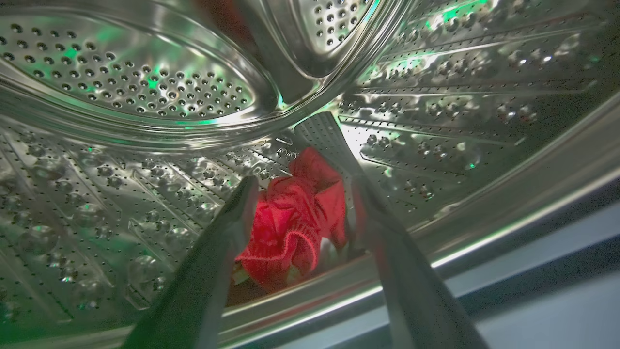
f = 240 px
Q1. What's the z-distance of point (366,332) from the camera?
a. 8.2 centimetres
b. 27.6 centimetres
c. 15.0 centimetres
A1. c

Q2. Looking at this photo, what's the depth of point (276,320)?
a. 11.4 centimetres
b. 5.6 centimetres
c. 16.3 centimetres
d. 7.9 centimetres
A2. c

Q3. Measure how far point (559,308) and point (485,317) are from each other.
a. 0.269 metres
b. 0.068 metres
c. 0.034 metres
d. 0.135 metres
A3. c

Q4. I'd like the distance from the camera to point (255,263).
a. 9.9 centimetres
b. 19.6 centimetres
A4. b

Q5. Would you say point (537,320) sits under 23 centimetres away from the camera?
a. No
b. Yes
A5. b

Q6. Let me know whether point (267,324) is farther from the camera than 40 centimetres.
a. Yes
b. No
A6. b

